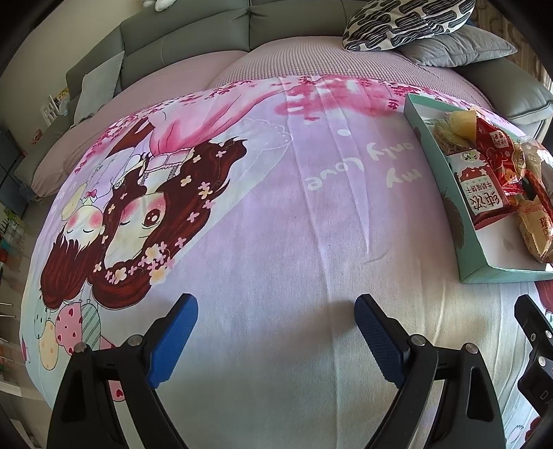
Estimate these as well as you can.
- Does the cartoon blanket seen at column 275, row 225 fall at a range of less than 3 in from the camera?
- no
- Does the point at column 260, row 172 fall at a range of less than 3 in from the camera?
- no
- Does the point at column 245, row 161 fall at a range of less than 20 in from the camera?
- yes
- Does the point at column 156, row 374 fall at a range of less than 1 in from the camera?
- no
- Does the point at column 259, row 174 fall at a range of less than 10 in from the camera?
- yes
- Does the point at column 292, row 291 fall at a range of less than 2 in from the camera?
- no
